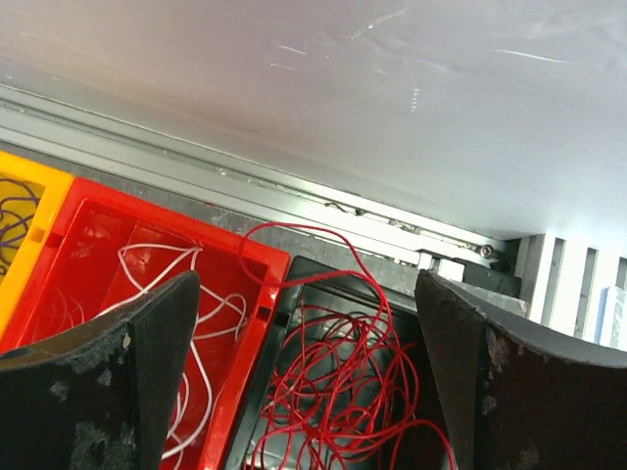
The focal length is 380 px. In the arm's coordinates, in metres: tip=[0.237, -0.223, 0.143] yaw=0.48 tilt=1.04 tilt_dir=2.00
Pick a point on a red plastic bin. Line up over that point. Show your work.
Red plastic bin: pixel (76, 279)
Spot straight below the gripper: (296, 286)
Offset right in the picture ≈ -0.122 m
Offset up in the picture ≈ 0.005 m
Picture right, in the arm's axes = (cos(yaw), sin(yaw)) = (cos(0.48), sin(0.48)) = (0.887, 0.462)
Picture up, in the arm's axes = (-sin(yaw), cos(yaw)) = (-0.462, 0.887)
Move = offset right × picture right + offset up × picture up = -0.122 × (0.887, 0.462) + 0.005 × (-0.462, 0.887) = (-0.111, -0.052) m
Goal = tip + move = (0.237, -0.223) + (-0.111, -0.052) = (0.126, -0.275) m
Length of the move = √((-0.111)² + (-0.052)²) = 0.123 m
Lined up already (within 0.02 m)? 0.123 ≥ 0.02, so no
